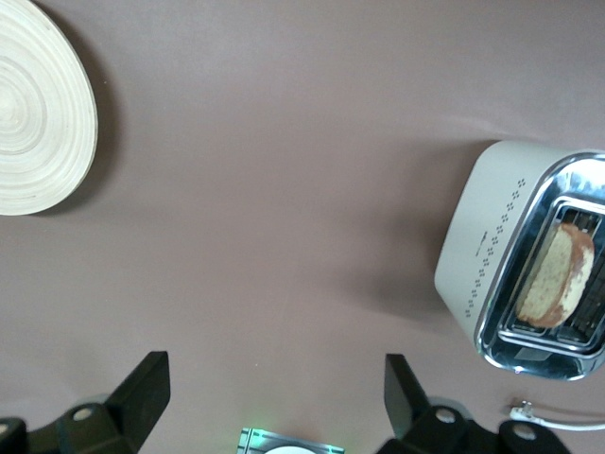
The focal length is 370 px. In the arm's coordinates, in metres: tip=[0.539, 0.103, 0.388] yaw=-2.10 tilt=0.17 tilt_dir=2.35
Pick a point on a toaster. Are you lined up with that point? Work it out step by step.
Toaster: pixel (492, 255)
Where the gripper would land: (306, 195)
Offset right in the image ≈ 0.207 m
Offset up in the image ≈ -0.037 m
Image right, in the arm's axes = (cos(yaw), sin(yaw)) = (cos(-2.10), sin(-2.10)) = (-0.505, -0.863)
Image up, in the arm's axes = (-sin(yaw), cos(yaw)) = (0.863, -0.505)
Move = offset right * image right + offset up * image up = 0.207 * (-0.505, -0.863) + (-0.037) * (0.863, -0.505) = (-0.136, -0.160) m
Target = tip + move = (0.539, 0.103) + (-0.136, -0.160) = (0.403, -0.057) m
Distance to move = sqrt((-0.136)^2 + (-0.160)^2) = 0.210 m
Lined up (within 0.02 m)? 0.210 >= 0.02, so no
